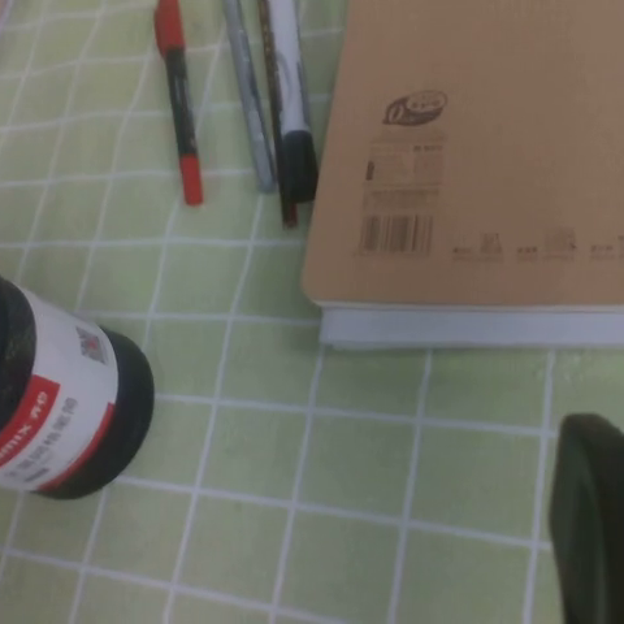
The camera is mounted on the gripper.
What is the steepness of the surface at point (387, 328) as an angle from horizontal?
9°
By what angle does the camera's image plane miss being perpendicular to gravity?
32°
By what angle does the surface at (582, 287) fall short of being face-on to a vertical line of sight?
1°
